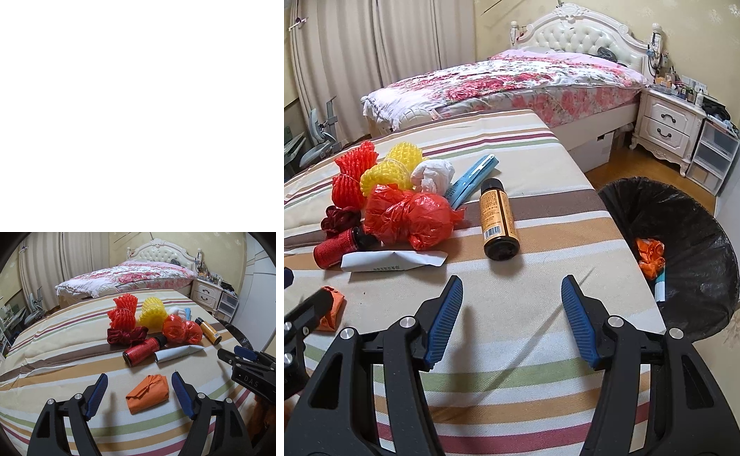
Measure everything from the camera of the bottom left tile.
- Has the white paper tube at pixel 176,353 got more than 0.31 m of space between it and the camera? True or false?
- False
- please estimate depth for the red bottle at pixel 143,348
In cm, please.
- 15 cm
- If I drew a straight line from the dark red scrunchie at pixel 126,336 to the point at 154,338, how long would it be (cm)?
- 5 cm
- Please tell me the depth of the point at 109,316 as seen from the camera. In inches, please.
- 7 in
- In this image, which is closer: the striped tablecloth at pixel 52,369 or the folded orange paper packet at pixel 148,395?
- The folded orange paper packet
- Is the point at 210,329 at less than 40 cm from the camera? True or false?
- True
